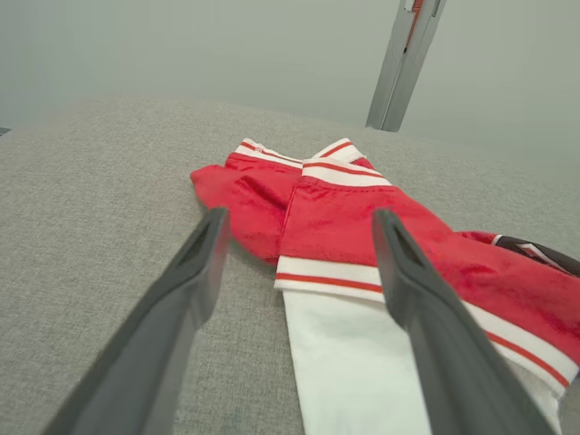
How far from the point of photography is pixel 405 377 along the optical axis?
0.18m

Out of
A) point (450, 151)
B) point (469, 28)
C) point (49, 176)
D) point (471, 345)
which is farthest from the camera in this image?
point (469, 28)

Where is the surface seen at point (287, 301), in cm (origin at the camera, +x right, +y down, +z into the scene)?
(-0.2, 4.5, 19.4)

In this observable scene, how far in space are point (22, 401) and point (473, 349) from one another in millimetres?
184

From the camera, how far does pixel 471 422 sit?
0.06m

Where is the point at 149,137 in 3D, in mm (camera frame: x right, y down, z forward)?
(-133, -77, 333)

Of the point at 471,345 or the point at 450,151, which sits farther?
the point at 450,151

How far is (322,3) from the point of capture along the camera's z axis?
613mm

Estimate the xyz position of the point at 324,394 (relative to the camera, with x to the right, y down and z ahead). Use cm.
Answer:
(1.6, 8.4, 17.1)

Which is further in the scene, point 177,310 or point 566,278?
point 566,278

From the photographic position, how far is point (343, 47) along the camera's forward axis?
0.66 m

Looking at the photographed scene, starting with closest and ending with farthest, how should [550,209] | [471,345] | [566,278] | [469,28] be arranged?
[471,345] < [566,278] < [550,209] < [469,28]

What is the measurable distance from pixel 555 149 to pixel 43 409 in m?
0.91

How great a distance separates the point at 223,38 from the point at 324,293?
626 mm

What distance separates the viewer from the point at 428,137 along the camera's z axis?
2.445 feet

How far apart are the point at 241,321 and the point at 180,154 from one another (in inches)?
6.95

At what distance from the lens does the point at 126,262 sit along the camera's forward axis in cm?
21.4

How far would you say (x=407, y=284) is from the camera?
0.08 m

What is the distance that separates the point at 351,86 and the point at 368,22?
0.12m

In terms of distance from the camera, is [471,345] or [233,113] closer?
[471,345]

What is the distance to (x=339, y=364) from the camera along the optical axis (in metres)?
0.18

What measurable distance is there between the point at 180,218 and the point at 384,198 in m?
0.14

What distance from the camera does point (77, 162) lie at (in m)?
0.29
